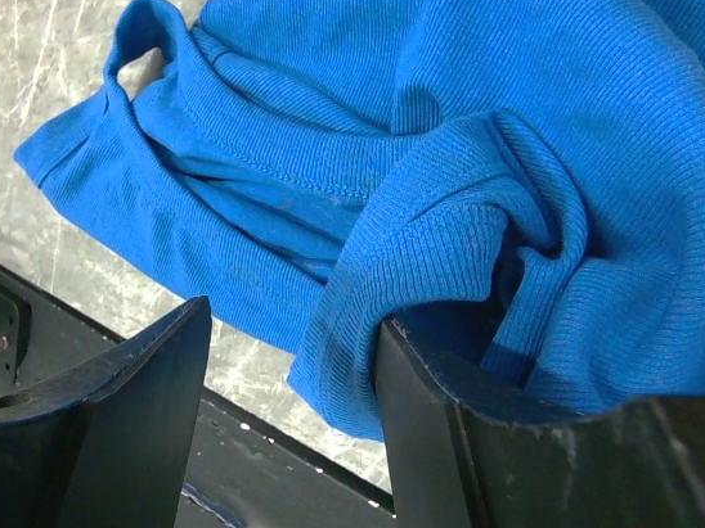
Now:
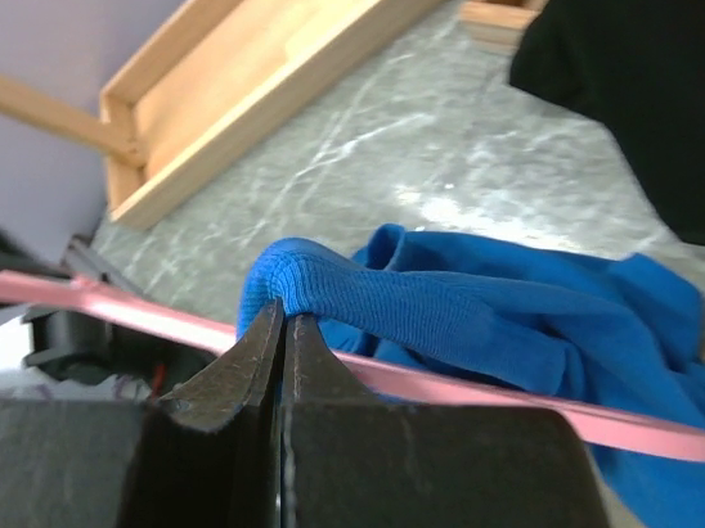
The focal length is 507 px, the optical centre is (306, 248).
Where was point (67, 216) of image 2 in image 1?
out of view
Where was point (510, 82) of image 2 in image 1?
out of view
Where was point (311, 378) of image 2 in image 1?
on the gripper
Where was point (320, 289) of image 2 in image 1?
moved
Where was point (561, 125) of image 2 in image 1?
out of view
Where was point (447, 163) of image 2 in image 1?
out of view
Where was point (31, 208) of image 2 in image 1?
out of view
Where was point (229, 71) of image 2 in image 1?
out of view
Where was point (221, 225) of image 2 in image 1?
out of view
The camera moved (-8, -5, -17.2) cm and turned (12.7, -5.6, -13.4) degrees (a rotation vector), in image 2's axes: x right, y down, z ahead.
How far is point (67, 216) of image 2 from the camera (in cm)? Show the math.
Match in image 1: out of view, so can't triangulate
Estimated depth ≈ 78.6 cm
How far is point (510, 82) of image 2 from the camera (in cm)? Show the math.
Match in image 1: out of view, so can't triangulate
Estimated depth ≈ 38.3 cm
